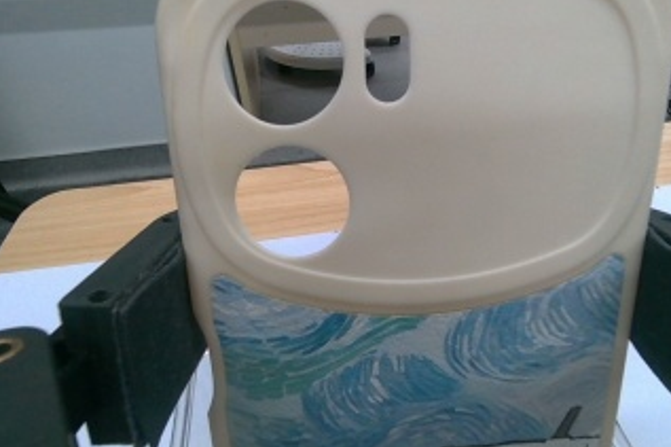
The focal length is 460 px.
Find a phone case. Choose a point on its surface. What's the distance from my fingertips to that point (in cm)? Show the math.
Where the fingertips would meet: pixel (404, 228), depth ≈ 11.4 cm
Phone case: pixel (424, 208), depth ≈ 7.3 cm
Forward = object depth − fingertip depth = 7.3 − 11.4 = -4.1 cm
Right of the fingertips ≈ 0.0 cm
Down from the fingertips ≈ -0.6 cm
Straight-line distance = √(forward² + right² + down²) = √((-4.1)² + 0.0² + (-0.6)²) = 4.1 cm
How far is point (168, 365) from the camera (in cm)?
7.4
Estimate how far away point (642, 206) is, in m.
0.076
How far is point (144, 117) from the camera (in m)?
1.247
